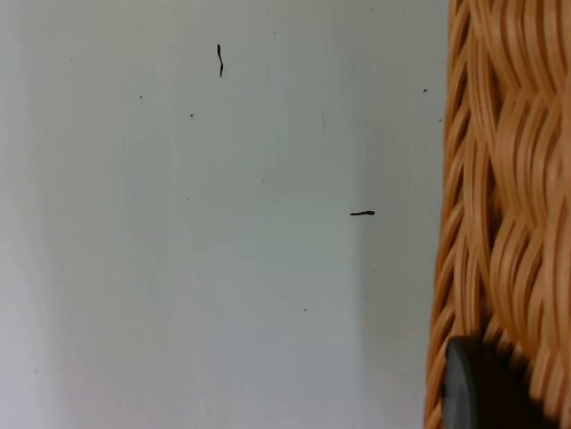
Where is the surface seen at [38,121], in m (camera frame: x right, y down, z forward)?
(-0.094, -0.039, 0.209)

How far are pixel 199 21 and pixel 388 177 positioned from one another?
11.9 cm

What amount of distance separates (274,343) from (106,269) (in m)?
0.09

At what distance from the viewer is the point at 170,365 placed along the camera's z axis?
9.62 inches

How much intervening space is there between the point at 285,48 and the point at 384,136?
0.07 meters

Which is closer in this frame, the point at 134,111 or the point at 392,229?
the point at 134,111

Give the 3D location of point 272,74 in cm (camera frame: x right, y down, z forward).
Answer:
(-0.7, -6.8, 24.8)

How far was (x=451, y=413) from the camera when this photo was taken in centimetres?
11.4

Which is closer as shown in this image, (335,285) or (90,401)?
(90,401)

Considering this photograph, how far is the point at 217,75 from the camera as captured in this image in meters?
0.24

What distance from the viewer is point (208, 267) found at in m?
0.25

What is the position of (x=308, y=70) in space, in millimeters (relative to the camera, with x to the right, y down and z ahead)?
(9, -72, 255)

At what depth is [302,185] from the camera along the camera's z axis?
26.1cm

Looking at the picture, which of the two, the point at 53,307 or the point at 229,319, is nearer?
the point at 53,307

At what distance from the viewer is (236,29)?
238 mm

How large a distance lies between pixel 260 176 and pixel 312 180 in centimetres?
2.7

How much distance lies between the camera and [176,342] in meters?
0.24

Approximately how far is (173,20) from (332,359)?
177mm

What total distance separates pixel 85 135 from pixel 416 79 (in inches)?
6.48

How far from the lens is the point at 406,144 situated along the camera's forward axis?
0.933 feet

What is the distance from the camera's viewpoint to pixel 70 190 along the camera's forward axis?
0.709 feet
